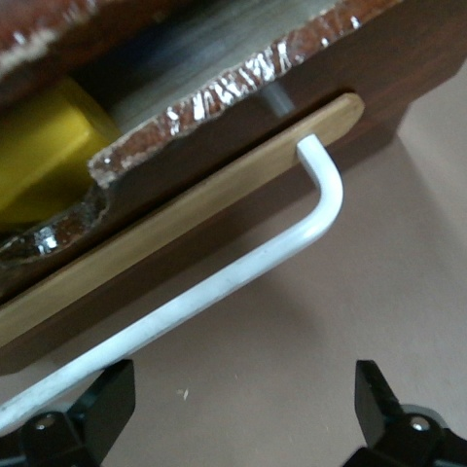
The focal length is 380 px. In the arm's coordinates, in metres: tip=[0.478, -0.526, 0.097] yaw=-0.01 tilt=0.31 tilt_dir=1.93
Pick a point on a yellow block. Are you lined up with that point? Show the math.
Yellow block: pixel (21, 156)
Spot straight below the gripper: (270, 354)
Gap right in the picture ~ -0.049 m
Gap up in the picture ~ 0.073 m
Picture right, in the arm's axes = (cos(yaw), sin(yaw)) = (cos(-0.01), sin(-0.01)) = (1.000, -0.010)
Picture up, in the arm's axes = (-sin(yaw), cos(yaw)) = (0.010, 1.000)
Move = gap right * picture right + gap up * picture up = -0.049 * (1.000, -0.010) + 0.073 * (0.010, 1.000) = (-0.048, 0.073) m
Target = tip + move = (0.478, -0.526) + (-0.048, 0.073) = (0.430, -0.453) m
Distance to move = sqrt((-0.048)**2 + 0.073**2) = 0.087 m
Lined up (within 0.02 m)? 0.087 >= 0.02, so no
